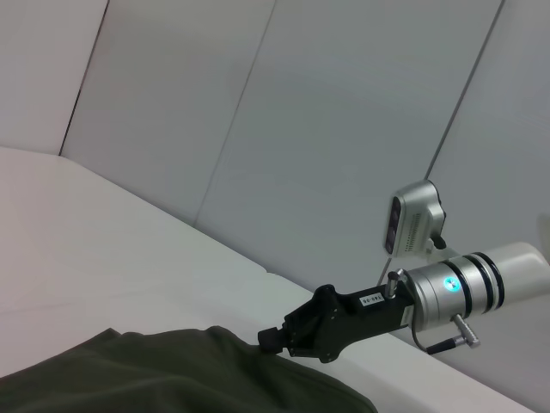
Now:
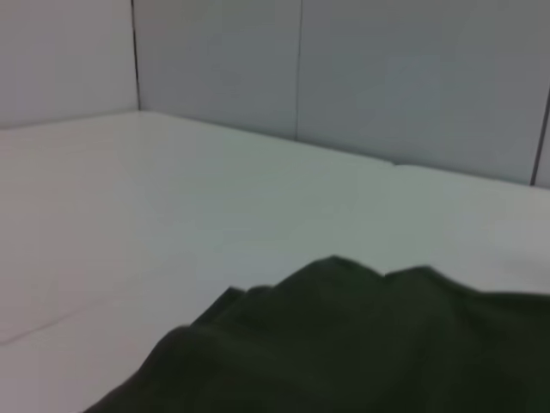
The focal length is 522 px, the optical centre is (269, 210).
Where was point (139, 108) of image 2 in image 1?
[59, 154]
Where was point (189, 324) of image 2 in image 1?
[71, 346]
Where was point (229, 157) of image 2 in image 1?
[132, 223]
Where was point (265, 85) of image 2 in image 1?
[181, 172]
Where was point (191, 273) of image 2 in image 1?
[80, 308]
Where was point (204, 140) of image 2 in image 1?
[113, 201]
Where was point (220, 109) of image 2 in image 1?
[135, 179]
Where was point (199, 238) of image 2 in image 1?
[92, 283]
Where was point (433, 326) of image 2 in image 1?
[256, 394]
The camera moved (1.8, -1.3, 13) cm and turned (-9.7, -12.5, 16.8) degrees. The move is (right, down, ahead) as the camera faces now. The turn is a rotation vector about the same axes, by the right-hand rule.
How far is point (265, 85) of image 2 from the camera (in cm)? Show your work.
In image 1: (181, 172)
Lens distortion: small
Corrected for the turn = (181, 172) rotated by (9.7, 12.5, -16.8) degrees = (273, 94)
Disparity in y = 94 - 85 = 9 px, too small to triangulate
Estimated depth ≈ 94.2 cm
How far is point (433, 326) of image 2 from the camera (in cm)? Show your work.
In image 1: (256, 394)
Lens distortion: small
Corrected for the turn = (256, 394) rotated by (9.7, 12.5, -16.8) degrees = (409, 283)
Disparity in y = 283 - 326 = -43 px
Pixels from centre = 283 - 210 = 73 px
Depth = (focal length · move down - pixels from centre · move ahead) / disparity = (522 · (-1.3) - 73 · 13) / (-43) = (-678.6 - 949) / (-43) = -1627.6 / (-43) = 37.9 cm
